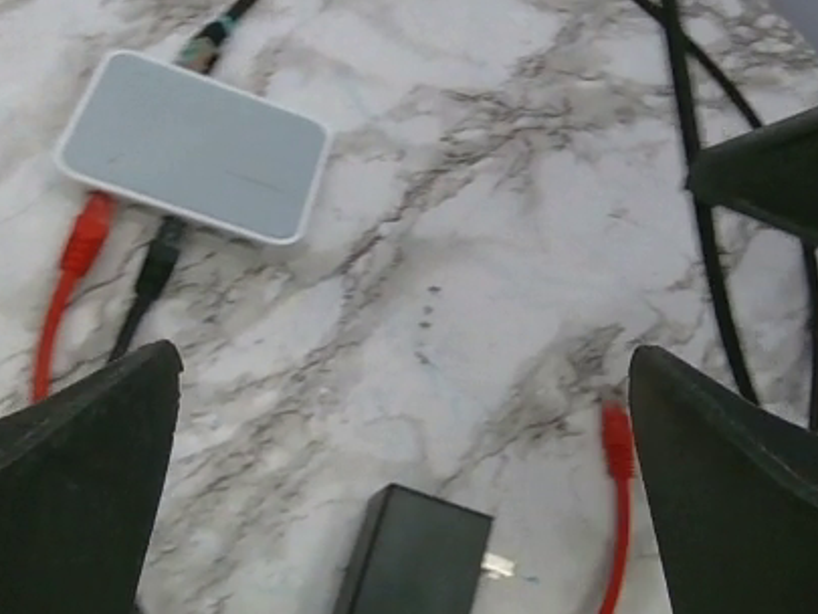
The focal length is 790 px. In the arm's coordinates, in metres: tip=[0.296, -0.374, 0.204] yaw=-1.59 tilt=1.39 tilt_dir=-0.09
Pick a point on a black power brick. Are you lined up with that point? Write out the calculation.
Black power brick: at (402, 608)
Where the gripper would land, going straight down: (247, 533)
Gap right in the picture ~ 0.053 m
Gap up in the picture ~ -0.028 m
Picture right, in the arm's axes = (cos(yaw), sin(yaw)) = (cos(-1.59), sin(-1.59)) = (-0.019, -1.000)
Picture up, in the arm's axes = (-sin(yaw), cos(yaw)) = (1.000, -0.019)
Move = gap right * picture right + gap up * picture up = 0.053 * (-0.019, -1.000) + (-0.028) * (1.000, -0.019) = (-0.029, -0.052) m
New position = tip + move = (0.296, -0.374) + (-0.029, -0.052) = (0.267, -0.426) m
Length of the move = sqrt((-0.029)**2 + (-0.052)**2) = 0.060 m
Lined up (within 0.02 m)? 0.060 >= 0.02, so no
